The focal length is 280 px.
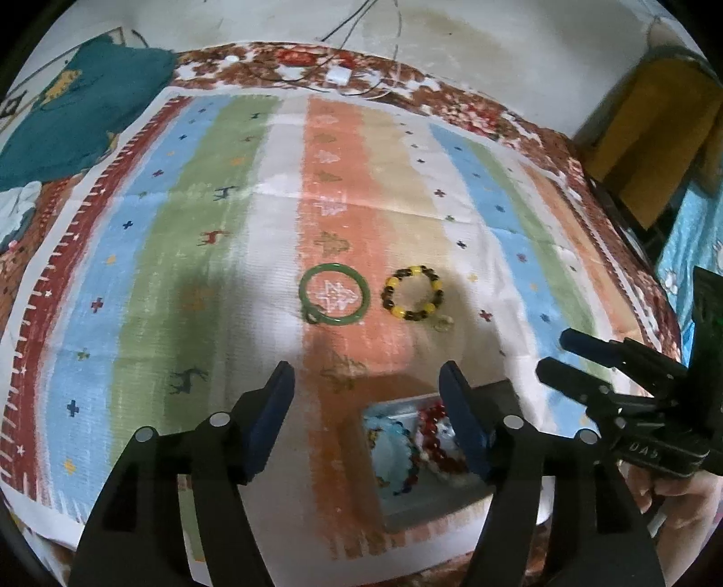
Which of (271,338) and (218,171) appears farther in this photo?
(218,171)

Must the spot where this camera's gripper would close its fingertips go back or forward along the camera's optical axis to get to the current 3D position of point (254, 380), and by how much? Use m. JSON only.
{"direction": "forward", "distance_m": 0.084}

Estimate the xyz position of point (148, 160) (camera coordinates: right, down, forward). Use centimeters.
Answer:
(-35.8, -22.7, 30.8)

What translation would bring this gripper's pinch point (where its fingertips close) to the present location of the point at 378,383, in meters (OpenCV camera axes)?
(0.012, 0.044, 0.119)

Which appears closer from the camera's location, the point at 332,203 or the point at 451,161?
the point at 332,203

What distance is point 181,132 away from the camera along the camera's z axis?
0.363 meters

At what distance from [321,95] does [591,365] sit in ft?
2.663

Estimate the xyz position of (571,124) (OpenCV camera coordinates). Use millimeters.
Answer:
(1012, -861, 882)

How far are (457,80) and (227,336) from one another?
114.8cm

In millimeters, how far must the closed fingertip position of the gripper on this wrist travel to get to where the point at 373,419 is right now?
118

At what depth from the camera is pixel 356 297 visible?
293 millimetres

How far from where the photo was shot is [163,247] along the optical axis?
0.248 m

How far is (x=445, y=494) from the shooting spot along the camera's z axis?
20.1 cm

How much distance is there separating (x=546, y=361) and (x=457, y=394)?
89mm

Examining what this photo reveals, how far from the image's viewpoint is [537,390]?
29.2cm

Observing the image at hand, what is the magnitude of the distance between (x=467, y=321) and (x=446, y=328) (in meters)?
0.036

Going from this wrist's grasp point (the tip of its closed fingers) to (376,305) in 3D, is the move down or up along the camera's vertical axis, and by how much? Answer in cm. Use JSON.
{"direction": "up", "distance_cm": 2.7}

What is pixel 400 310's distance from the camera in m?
0.294

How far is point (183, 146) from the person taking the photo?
34.3 centimetres

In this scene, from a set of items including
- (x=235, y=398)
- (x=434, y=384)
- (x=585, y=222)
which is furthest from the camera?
(x=585, y=222)

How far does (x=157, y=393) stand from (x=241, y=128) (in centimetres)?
45.7

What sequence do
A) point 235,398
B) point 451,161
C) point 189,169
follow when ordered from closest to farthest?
point 235,398 → point 189,169 → point 451,161

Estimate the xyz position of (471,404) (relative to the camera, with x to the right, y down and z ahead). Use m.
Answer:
(0.038, 0.039, 0.091)

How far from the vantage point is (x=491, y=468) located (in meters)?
0.066

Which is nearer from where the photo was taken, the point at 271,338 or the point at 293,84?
the point at 271,338

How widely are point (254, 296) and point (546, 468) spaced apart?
0.857 feet

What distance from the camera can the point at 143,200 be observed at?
0.270 metres
